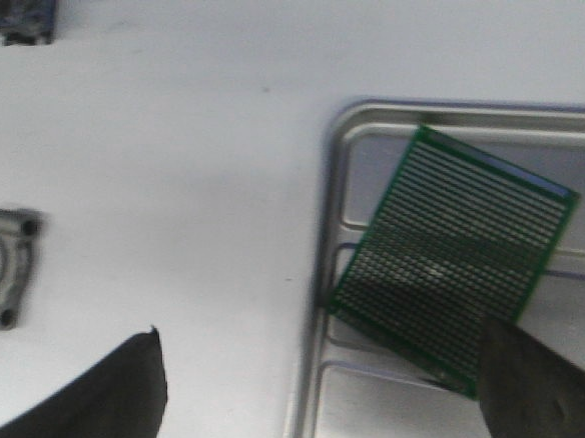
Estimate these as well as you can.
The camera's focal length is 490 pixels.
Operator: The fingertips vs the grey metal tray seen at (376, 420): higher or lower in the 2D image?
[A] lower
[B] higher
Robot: [B]
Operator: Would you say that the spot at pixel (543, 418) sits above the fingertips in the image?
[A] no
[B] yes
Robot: [A]
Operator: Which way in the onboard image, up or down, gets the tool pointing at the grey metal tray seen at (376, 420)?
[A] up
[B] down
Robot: [B]
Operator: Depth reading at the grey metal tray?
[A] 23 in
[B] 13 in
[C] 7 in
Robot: [C]
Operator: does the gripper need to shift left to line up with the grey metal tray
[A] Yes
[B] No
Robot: [B]
